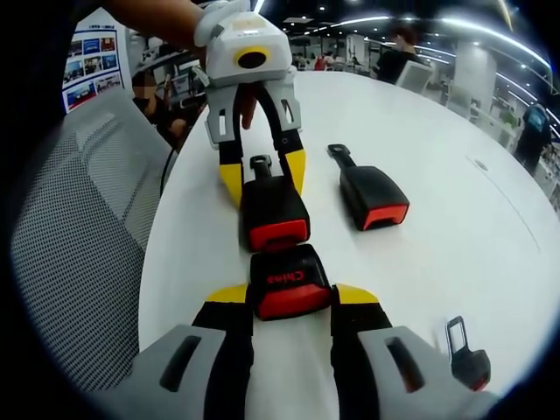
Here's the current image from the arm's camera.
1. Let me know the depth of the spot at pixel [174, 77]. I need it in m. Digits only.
1.844
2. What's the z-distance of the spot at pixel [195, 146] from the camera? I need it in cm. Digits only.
31.2
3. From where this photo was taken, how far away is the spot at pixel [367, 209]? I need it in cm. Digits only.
14.0
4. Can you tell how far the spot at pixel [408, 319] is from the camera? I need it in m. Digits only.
0.094
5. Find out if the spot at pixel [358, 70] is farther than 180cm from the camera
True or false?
True
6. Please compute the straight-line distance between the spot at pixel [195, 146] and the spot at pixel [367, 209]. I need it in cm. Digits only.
31.8
